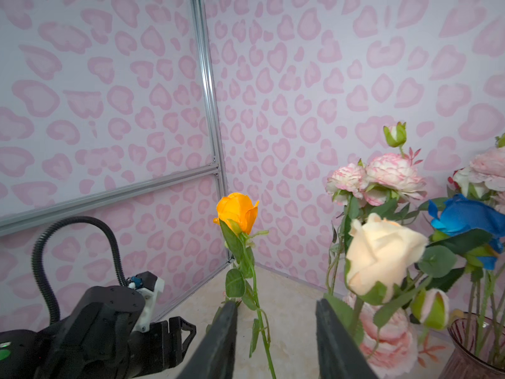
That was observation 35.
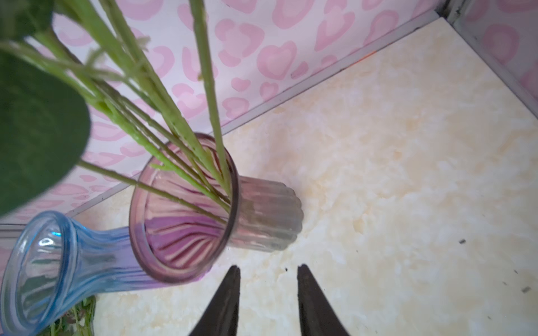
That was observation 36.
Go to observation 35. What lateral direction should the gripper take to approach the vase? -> right
